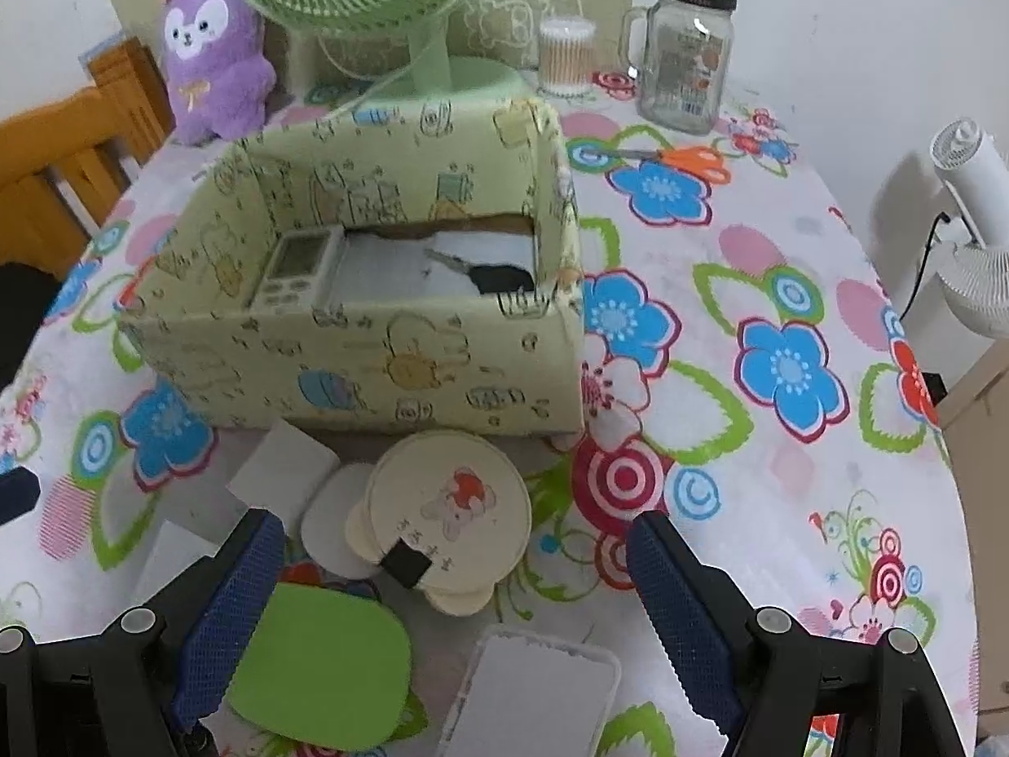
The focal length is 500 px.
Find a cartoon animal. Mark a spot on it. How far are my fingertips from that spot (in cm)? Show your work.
Where the fingertips would meet: at (458, 521), depth ~ 12.9 cm
Cartoon animal: at (464, 500), depth ~ 21.6 cm
Forward = object depth - fingertip depth = 21.6 - 12.9 = 8.7 cm
Right of the fingertips ~ 0.4 cm
Down from the fingertips ~ 1.5 cm
Distance = sqrt(forward**2 + right**2 + down**2) = sqrt(8.7**2 + 0.4**2 + 1.5**2) = 8.8 cm
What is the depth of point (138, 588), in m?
0.20
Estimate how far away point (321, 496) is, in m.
0.23
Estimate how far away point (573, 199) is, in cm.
19.5
